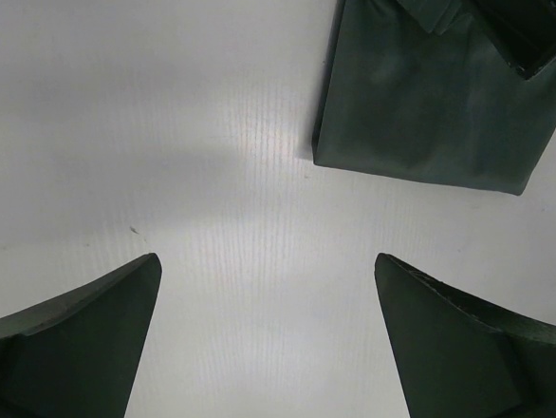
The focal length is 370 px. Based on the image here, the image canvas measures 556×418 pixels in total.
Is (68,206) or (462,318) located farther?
(68,206)

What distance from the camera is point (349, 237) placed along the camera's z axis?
31.1cm

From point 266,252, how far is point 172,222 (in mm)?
77

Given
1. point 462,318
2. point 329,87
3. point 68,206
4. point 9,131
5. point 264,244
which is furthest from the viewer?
point 264,244

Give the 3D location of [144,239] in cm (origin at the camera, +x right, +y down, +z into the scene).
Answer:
(-9.7, 2.3, 26.1)

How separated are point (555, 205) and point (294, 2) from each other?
1.055ft

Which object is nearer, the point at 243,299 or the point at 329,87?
the point at 329,87

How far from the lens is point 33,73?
213 millimetres

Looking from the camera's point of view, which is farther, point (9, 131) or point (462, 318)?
point (9, 131)

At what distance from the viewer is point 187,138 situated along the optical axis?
25.0cm

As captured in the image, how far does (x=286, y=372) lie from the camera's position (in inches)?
13.18

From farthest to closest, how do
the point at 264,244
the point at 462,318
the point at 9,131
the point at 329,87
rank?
the point at 264,244 → the point at 329,87 → the point at 9,131 → the point at 462,318

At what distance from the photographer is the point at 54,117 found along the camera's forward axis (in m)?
0.22

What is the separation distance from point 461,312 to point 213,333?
0.25 meters

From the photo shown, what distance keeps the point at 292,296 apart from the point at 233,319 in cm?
5.3

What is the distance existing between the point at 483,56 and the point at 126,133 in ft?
0.89

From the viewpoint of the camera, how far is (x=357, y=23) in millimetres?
256

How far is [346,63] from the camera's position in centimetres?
26.2

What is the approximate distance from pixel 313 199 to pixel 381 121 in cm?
7.8

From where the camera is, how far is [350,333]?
34.3 centimetres

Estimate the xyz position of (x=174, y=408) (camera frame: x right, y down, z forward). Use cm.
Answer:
(-9.2, 17.5, 31.0)

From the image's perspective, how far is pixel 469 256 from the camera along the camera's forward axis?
1.172ft

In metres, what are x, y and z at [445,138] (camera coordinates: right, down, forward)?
(0.131, -0.055, 0.294)
